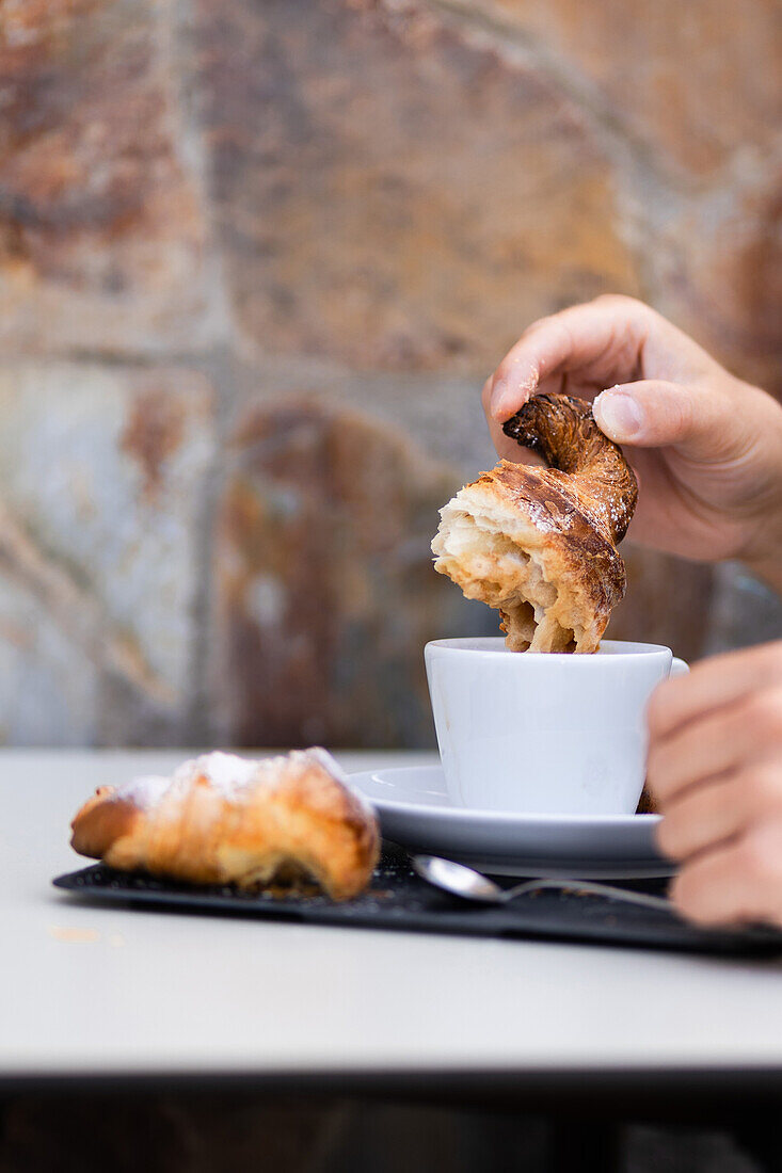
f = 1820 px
estimated width of the white espresso cup	3.0 in
max dimension of the piece of croissant at <236, 823>	3.9 in
depth of the white saucer	24.0 in
